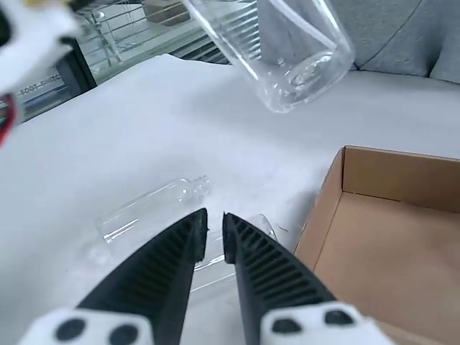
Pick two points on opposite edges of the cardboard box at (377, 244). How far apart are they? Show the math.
True size ~ 12.7 cm
Opposite edges: (377, 149), (377, 320)
Apparent size = 320 - 149 = 171 px
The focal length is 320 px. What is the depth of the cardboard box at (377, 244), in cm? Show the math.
Distance = focal length * true size / apparent size = 320 * 12.7 / 171 = 23.8 cm
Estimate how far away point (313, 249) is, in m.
0.237
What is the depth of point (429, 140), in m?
0.344
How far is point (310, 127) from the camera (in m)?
0.407
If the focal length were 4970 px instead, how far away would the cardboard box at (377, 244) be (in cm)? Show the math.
Distance = focal length * true size / apparent size = 4970 * 12.7 / 171 = 369.1 cm
